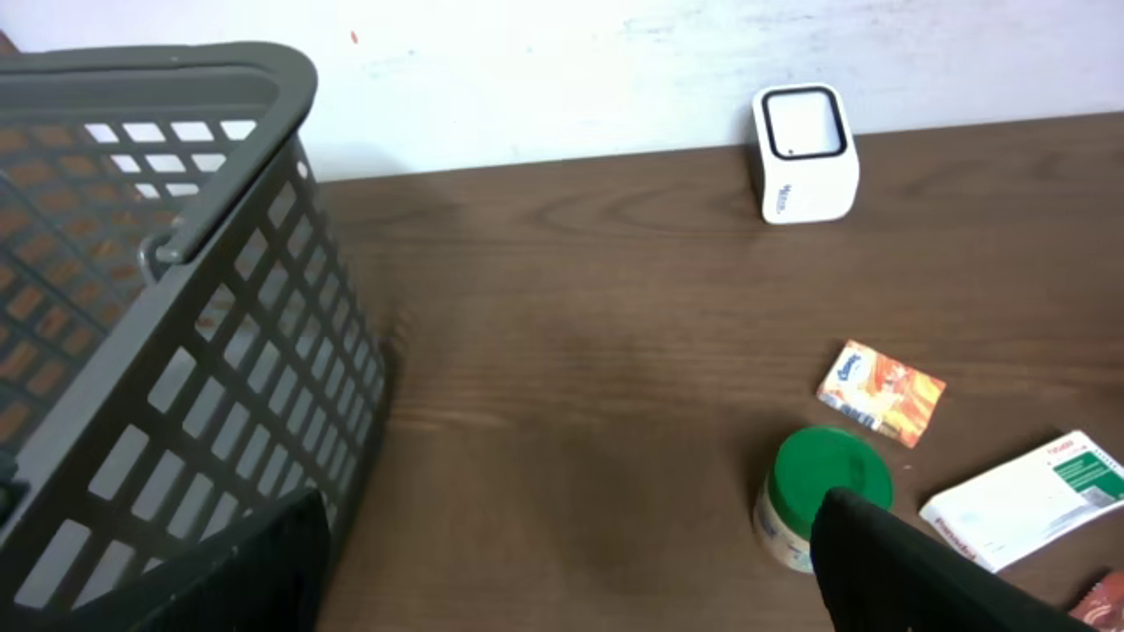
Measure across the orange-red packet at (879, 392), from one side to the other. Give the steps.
Physical span ≈ 5.4 cm
Edges: (864, 425), (895, 360)
Apparent span = sqrt((895 - 864)^2 + (425 - 360)^2) = 72 px
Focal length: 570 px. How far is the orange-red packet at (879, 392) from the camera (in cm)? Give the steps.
Distance from the camera = focal length * physical span / apparent span = 570 * 5.4 / 72 = 42.8 cm
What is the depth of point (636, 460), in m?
0.434
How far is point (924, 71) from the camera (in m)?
0.587
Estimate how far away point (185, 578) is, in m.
0.065
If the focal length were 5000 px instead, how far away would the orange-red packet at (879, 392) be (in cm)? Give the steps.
Distance from the camera = focal length * physical span / apparent span = 5000 * 5.4 / 72 = 375.0 cm
